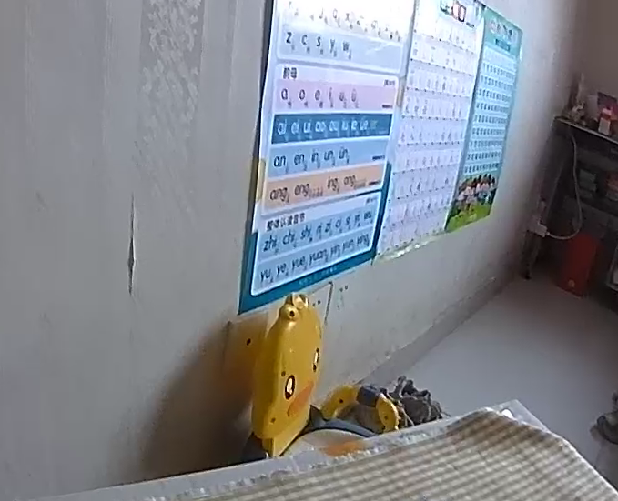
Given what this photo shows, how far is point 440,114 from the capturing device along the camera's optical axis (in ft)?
3.827

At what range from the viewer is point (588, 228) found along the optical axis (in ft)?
7.879

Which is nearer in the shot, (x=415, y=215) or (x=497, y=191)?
(x=415, y=215)

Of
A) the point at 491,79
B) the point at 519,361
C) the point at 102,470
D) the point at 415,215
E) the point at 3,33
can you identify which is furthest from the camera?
the point at 519,361

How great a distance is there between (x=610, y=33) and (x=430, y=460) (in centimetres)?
269.1

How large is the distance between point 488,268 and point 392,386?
765mm

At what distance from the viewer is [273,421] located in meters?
0.778

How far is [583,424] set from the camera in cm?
142.5

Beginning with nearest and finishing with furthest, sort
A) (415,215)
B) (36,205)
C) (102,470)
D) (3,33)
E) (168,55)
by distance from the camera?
(3,33) < (36,205) < (168,55) < (102,470) < (415,215)

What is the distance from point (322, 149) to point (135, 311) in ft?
1.246

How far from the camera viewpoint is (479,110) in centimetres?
137.0

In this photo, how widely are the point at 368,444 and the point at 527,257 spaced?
216.5cm

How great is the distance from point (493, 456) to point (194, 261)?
16.31 inches

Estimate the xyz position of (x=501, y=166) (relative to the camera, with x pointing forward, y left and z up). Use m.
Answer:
(1.699, -0.617, 0.279)

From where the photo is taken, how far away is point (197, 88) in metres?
0.595

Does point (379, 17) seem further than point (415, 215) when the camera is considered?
No

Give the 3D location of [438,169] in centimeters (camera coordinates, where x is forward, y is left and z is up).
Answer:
(124.9, -29.7, 18.8)

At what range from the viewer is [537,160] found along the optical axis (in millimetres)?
2125

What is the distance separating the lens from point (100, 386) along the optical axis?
611 millimetres

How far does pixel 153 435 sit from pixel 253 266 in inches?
10.87

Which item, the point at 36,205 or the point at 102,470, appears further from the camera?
the point at 102,470

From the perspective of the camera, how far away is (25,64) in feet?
1.375

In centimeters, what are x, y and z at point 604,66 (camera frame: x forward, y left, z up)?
(241.7, -150.5, 95.7)
